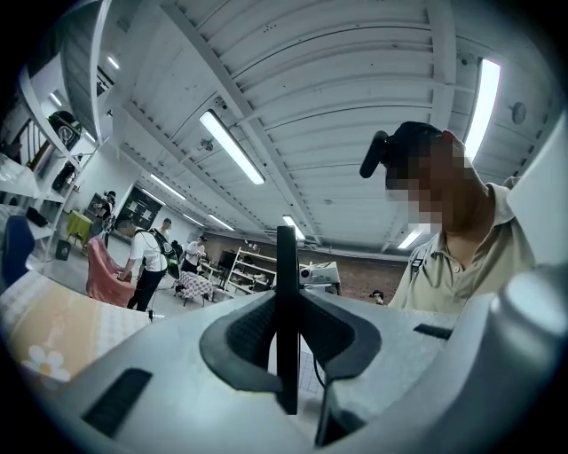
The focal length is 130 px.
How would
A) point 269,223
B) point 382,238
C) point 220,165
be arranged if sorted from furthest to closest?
1. point 269,223
2. point 382,238
3. point 220,165

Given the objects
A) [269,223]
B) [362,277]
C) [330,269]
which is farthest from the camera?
[269,223]

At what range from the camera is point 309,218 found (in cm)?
312.7

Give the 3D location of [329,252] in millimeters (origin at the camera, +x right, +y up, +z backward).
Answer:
(1383, -829, -4100)

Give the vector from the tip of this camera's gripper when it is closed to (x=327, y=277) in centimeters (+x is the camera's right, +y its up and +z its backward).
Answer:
(8.0, -5.6, -15.6)

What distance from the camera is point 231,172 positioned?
8.295 ft

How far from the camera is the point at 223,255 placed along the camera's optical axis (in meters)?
5.532

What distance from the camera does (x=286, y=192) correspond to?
2267 millimetres

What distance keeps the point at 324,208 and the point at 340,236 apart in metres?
1.342

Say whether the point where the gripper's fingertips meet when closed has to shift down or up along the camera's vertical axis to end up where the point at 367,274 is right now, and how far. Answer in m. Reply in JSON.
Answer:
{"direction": "down", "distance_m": 1.379}

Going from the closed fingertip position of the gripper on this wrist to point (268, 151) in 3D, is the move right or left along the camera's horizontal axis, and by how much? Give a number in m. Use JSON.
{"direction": "left", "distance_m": 0.239}

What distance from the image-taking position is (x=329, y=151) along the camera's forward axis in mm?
1554

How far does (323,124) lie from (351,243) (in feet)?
11.351

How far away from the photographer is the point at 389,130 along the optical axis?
3.406 feet

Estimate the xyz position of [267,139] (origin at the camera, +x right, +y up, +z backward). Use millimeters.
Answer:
(-242, 1136, -1565)

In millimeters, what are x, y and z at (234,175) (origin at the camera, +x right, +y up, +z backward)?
(-1068, 1067, -2587)

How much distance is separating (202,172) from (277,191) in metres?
1.800

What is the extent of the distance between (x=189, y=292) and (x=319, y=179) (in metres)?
3.486

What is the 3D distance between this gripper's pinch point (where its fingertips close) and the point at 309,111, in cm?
168.4

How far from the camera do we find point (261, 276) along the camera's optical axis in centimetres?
444.4

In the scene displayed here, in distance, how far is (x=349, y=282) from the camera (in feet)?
11.823

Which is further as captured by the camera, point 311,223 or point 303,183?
point 311,223

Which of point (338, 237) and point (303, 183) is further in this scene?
point (338, 237)

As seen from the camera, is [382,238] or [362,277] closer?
[382,238]

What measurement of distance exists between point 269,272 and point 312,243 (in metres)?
1.807

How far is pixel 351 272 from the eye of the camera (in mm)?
3706

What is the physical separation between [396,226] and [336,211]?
4.259ft
